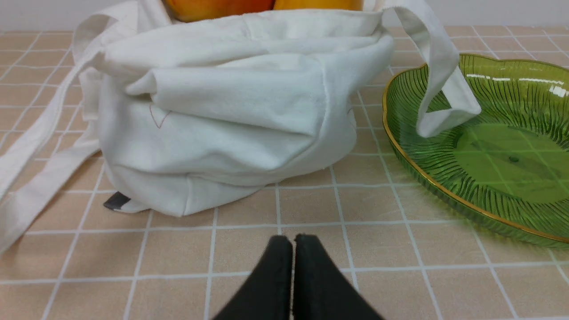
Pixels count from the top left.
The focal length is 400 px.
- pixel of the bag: (231, 110)
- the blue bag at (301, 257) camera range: no blue bag in view
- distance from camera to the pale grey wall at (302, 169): not in view
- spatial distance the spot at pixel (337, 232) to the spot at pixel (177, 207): 115 mm
